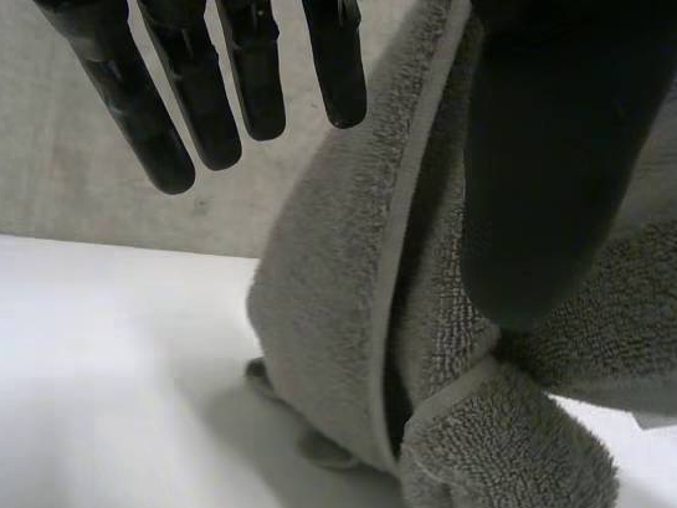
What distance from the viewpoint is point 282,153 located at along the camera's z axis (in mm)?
775

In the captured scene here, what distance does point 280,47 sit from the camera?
722 millimetres

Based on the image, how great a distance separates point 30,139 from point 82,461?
471mm

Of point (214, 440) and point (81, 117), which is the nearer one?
point (214, 440)

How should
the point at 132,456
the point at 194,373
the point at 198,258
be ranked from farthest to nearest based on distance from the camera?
the point at 198,258 → the point at 194,373 → the point at 132,456

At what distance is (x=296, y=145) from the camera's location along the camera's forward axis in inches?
30.86

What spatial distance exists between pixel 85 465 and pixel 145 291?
0.303 meters

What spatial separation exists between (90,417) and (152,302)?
23.1cm

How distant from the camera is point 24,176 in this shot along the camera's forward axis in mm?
597

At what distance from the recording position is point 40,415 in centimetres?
29.7

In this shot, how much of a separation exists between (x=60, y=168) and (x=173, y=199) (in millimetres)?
149

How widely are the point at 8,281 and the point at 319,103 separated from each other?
1.661ft

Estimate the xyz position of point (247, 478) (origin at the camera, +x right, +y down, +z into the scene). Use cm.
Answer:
(-5.6, 13.9, 30.3)

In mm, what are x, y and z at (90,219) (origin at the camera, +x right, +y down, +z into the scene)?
(-336, -47, 652)

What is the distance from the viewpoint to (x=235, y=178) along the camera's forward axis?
74.6cm

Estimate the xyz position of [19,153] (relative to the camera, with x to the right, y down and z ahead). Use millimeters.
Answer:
(-391, -123, 586)

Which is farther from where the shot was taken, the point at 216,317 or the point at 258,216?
the point at 258,216

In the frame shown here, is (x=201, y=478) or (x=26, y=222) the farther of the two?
(x=26, y=222)

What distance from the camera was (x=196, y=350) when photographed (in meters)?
0.452

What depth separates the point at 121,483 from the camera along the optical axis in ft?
0.871

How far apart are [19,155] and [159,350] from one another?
348 millimetres

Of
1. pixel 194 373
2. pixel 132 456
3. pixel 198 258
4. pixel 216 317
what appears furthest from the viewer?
pixel 198 258

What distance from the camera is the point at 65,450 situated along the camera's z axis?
0.904 feet
